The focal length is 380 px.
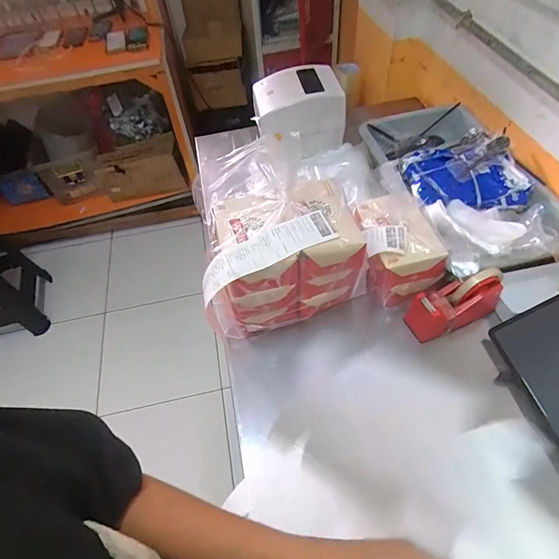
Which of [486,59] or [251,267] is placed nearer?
[251,267]

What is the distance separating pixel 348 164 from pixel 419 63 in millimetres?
450

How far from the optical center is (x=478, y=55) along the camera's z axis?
89.1 centimetres

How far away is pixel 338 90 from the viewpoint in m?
0.864

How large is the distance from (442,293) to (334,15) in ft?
4.685

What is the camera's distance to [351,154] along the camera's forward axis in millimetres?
916

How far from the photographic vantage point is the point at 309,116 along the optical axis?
93.8 centimetres

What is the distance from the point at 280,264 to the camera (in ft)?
1.906

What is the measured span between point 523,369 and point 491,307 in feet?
0.375

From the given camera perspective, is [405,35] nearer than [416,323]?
No

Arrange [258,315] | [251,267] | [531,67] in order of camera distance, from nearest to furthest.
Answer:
[251,267] → [258,315] → [531,67]

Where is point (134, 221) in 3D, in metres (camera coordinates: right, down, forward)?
(-0.794, -0.317, 2.097)

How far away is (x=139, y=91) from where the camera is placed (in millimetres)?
1551

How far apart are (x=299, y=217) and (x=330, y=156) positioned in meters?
0.407

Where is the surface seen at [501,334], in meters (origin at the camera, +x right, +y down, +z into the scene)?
(0.376, 0.094, 0.650)

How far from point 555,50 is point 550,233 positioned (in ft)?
1.064

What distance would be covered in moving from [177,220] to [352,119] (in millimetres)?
1274

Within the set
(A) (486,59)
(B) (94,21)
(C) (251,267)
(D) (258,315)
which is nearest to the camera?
(C) (251,267)

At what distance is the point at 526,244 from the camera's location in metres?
0.653

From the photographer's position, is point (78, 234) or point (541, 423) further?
point (78, 234)

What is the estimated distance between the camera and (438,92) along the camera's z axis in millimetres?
1047

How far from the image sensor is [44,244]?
1.939 meters

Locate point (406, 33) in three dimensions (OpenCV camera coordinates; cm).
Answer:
(34.2, -66.2, 103.0)
